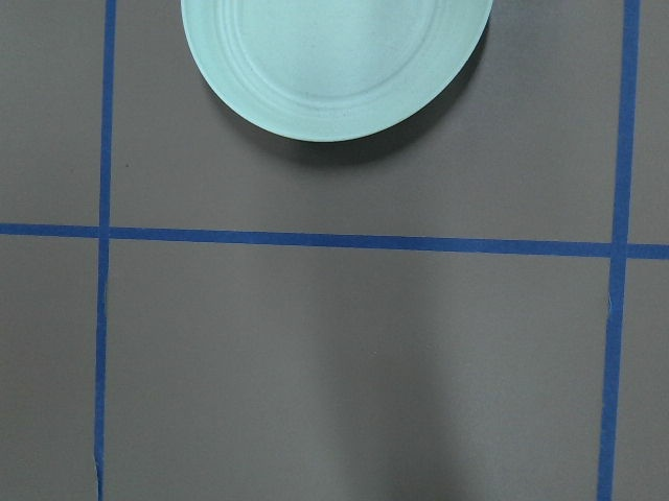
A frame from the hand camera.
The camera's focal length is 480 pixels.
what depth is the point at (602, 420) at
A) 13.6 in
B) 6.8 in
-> A
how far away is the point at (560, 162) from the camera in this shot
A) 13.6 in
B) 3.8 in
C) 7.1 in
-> A
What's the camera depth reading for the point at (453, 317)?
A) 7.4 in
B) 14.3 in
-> B
